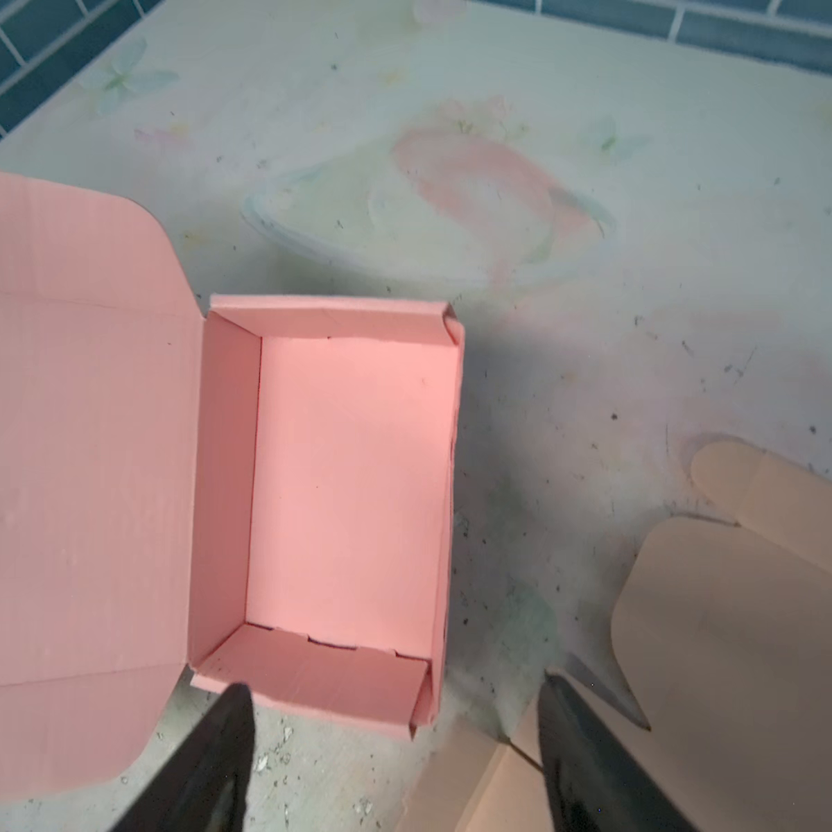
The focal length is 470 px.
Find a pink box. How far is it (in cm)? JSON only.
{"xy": [143, 489], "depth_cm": 19.0}
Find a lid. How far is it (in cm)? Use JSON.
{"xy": [41, 319], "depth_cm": 17.4}
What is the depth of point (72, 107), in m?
0.48
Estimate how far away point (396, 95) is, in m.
0.41
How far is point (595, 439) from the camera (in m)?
0.26
